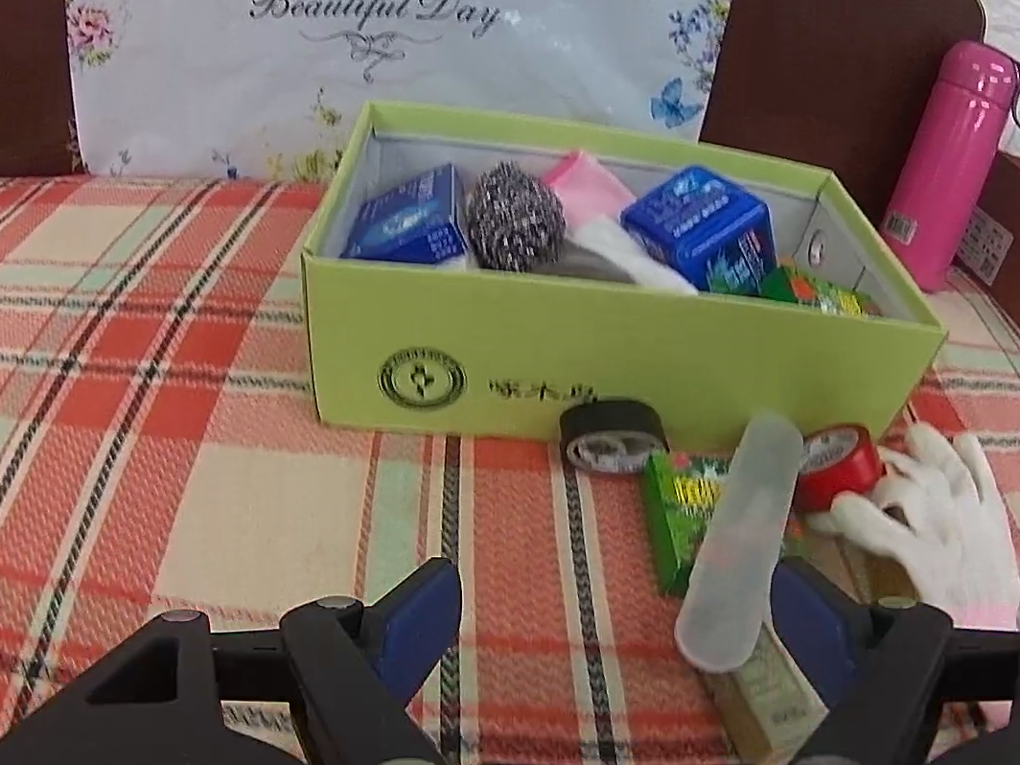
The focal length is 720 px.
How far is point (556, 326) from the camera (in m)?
0.273
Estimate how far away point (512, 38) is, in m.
0.435
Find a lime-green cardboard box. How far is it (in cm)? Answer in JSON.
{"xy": [409, 346], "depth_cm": 26.9}
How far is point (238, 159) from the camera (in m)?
0.456
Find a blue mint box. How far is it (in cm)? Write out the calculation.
Position in the image: (702, 224)
Edges: (652, 189), (768, 272)
Span in pixels = √((768 - 652)² + (272 - 189)²) = 143 px
Real span ≈ 7.0 cm
Distance = focal length × real span / span in pixels = 720 × 7.0 / 143 = 35.2 cm
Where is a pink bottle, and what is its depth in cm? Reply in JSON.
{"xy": [979, 81], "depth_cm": 43.5}
